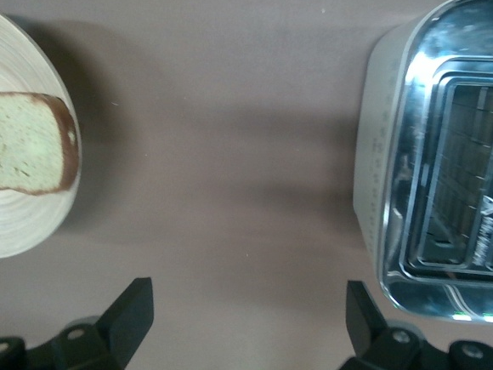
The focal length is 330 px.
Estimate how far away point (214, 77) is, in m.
0.411
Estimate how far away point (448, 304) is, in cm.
26.3
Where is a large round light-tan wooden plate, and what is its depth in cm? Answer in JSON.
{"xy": [30, 219], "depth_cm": 45.3}
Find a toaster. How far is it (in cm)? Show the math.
Location: (489, 219)
Edge pixels: (448, 1), (448, 317)
Span in pixels = 317 - 1 = 316 px
Actual span ≈ 23.9 cm
Distance from the camera = focal length × actual span / span in pixels = 330 × 23.9 / 316 = 25.0 cm
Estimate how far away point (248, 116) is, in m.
0.420
